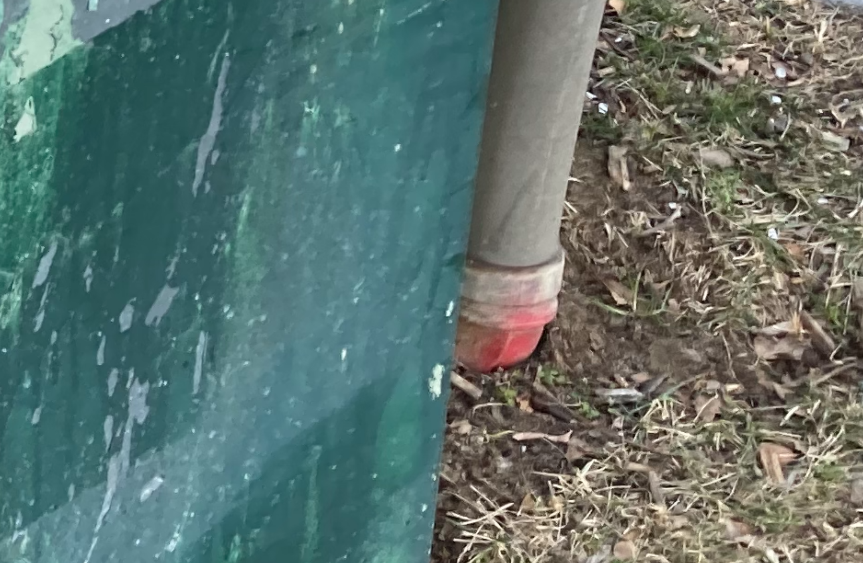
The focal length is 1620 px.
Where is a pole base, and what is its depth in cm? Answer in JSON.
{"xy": [505, 312], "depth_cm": 140.7}
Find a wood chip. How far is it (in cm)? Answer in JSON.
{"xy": [542, 437], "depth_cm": 146.1}
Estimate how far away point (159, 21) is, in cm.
89.3
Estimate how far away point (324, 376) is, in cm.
104.9
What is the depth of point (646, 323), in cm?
157.0
